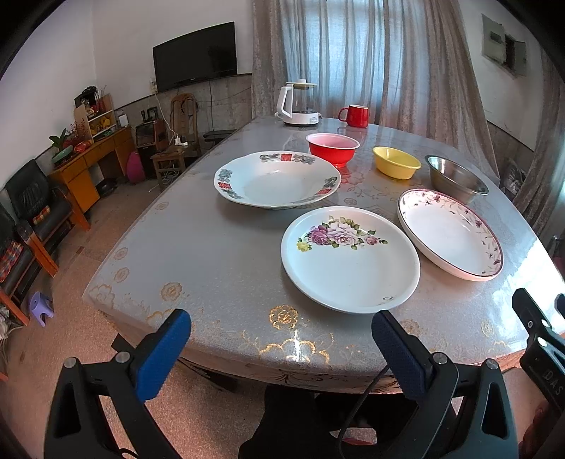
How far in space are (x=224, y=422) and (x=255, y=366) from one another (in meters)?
0.80

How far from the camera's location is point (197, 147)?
2049mm

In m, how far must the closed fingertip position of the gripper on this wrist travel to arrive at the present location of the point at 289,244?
0.10

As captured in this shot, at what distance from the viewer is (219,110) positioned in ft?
6.08

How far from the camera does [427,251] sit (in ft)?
0.72

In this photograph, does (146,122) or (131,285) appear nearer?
(131,285)

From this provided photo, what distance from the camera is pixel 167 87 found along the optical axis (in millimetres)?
1646

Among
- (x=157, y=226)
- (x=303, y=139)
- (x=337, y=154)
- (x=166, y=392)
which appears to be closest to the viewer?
(x=157, y=226)

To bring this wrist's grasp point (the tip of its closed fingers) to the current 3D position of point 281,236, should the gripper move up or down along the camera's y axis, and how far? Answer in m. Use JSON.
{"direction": "up", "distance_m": 0.049}

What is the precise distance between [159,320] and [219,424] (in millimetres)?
796

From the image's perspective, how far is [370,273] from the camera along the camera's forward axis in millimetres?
220

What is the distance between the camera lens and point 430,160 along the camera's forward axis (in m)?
0.38

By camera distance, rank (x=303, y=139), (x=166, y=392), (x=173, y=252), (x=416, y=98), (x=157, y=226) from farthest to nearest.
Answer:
(x=416, y=98)
(x=166, y=392)
(x=303, y=139)
(x=157, y=226)
(x=173, y=252)

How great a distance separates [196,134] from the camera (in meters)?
1.98

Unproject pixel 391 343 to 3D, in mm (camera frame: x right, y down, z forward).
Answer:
(49, 43, 81)

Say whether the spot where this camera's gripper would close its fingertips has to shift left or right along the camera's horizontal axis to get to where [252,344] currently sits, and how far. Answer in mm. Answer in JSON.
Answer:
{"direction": "left", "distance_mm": 25}

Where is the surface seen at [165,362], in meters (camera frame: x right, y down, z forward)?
(-0.048, 0.048, 0.072)

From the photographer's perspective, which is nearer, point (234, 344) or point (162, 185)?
point (234, 344)

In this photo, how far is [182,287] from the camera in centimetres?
22.0

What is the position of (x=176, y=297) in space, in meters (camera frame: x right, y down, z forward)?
(-0.113, 0.054, 0.210)

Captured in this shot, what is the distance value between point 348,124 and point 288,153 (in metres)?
0.52

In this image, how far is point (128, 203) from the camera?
187.6 cm

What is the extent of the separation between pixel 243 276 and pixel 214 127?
230.6 cm

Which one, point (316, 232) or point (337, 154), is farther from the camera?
point (337, 154)

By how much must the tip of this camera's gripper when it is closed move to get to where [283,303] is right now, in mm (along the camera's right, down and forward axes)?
(2, 20, 76)

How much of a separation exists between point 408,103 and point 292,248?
6.435 feet

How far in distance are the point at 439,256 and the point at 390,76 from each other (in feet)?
6.30
